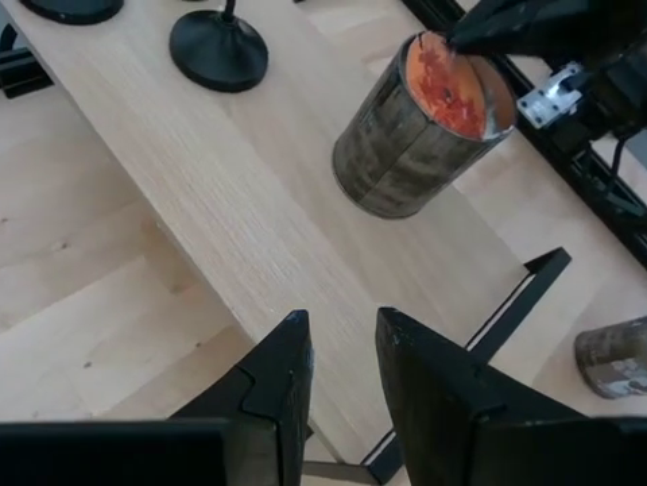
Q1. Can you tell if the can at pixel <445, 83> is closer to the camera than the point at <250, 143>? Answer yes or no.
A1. Yes.

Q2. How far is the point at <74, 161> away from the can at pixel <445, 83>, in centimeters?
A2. 32.3 centimeters.

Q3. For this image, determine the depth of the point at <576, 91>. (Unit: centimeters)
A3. 68.1 centimeters.

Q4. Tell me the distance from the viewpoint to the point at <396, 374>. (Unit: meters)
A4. 0.089 meters.

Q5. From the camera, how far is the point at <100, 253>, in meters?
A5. 0.357 meters.

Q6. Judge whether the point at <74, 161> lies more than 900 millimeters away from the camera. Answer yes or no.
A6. No.

